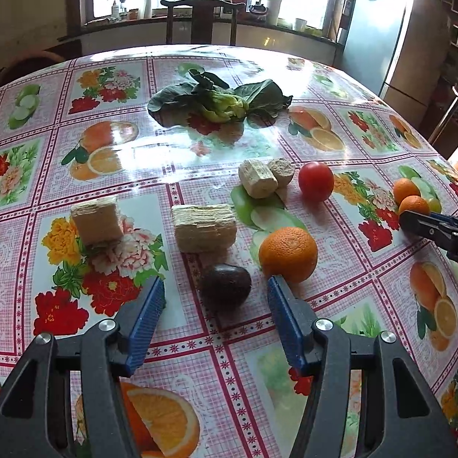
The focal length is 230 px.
To reach the dark purple round fruit located at x=225, y=285, the small red fruit located at x=315, y=178 would have to move horizontally in the image, toward the left.
The way the small red fruit located at x=315, y=178 must go, vertically in the frame, to land at the dark purple round fruit located at x=225, y=285 is down.
In terms of distance from the viewer, the dark purple round fruit located at x=225, y=285 is, compared with the small red fruit located at x=315, y=178, closer.
